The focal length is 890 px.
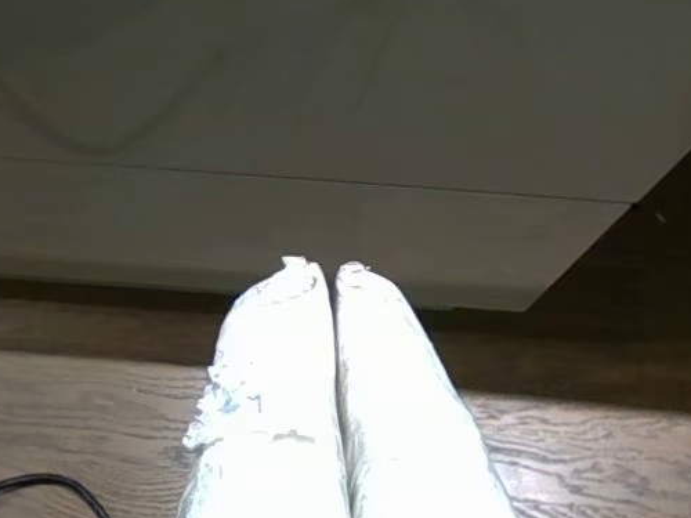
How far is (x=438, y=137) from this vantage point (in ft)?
1.762

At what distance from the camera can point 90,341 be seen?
2.999ft

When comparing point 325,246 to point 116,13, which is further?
point 325,246

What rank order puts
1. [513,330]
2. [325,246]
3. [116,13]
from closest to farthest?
[116,13], [325,246], [513,330]

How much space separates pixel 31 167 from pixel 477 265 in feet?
1.168

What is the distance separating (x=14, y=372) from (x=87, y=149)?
1.378 feet

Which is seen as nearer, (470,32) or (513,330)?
(470,32)

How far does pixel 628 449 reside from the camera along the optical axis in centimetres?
92.4

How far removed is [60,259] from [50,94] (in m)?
0.274

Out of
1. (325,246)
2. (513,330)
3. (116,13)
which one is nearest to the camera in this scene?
(116,13)

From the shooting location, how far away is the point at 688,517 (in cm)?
90.7

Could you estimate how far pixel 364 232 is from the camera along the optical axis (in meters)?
0.680

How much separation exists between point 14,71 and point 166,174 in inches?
5.40

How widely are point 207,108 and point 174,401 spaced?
1.516 ft

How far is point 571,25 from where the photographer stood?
43.5cm

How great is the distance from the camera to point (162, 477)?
2.855ft

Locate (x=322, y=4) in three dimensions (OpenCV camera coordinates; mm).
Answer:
(-12, -116, 424)

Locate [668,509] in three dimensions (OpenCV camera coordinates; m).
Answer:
(0.321, 0.251, 0.907)

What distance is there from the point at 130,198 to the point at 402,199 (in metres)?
0.192

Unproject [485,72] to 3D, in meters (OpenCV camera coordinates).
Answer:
(0.069, -0.093, 0.473)

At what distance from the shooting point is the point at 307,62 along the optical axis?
1.536ft

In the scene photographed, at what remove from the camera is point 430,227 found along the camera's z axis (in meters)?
0.665

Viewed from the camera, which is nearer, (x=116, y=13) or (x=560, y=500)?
(x=116, y=13)
